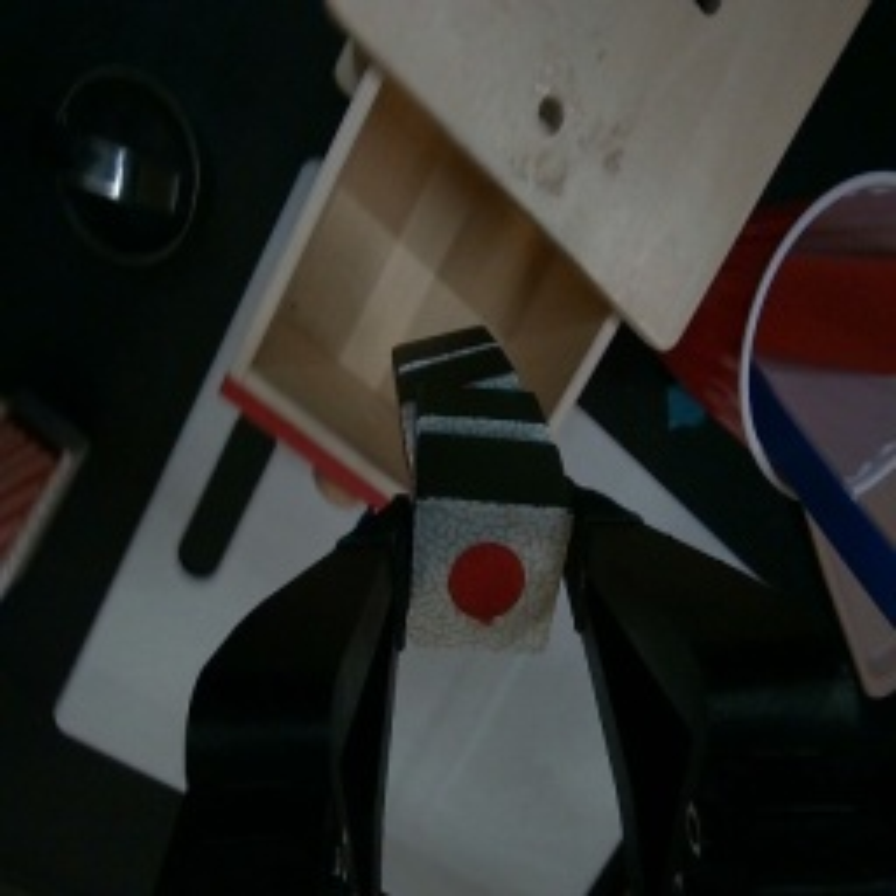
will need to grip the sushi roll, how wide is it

The breadth of the sushi roll is about 34 mm.

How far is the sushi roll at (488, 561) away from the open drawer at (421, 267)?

The direct distance between the sushi roll and the open drawer works out to 199 mm.

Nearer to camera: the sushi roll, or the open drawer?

Looking at the sushi roll and the open drawer, what sits nearer the lens is the sushi roll.

